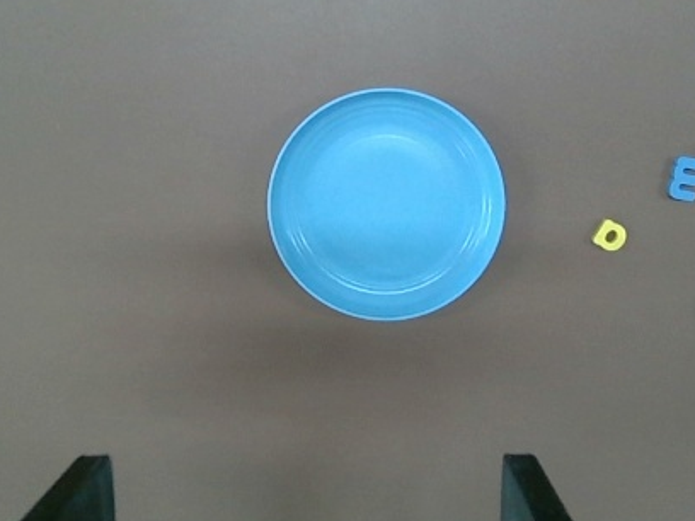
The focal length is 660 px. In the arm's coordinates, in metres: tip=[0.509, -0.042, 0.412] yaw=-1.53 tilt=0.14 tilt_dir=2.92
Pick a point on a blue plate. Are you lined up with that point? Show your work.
Blue plate: at (385, 200)
Going straight down, the gripper lands at: (356, 184)
Error right in the image ≈ 0.025 m
Error up in the image ≈ -0.013 m
Image right, in the arm's axes = (cos(yaw), sin(yaw)) = (cos(-1.53), sin(-1.53)) = (0.041, -0.999)
Image up, in the arm's axes = (-sin(yaw), cos(yaw)) = (0.999, 0.041)
Move = error right * image right + error up * image up = 0.025 * (0.041, -0.999) + (-0.013) * (0.999, 0.041) = (-0.012, -0.026) m
Goal = tip + move = (0.509, -0.042) + (-0.012, -0.026) = (0.497, -0.068) m
Length of the move = sqrt((-0.012)^2 + (-0.026)^2) = 0.029 m
Lined up (within 0.02 m)? 0.029 >= 0.02, so no
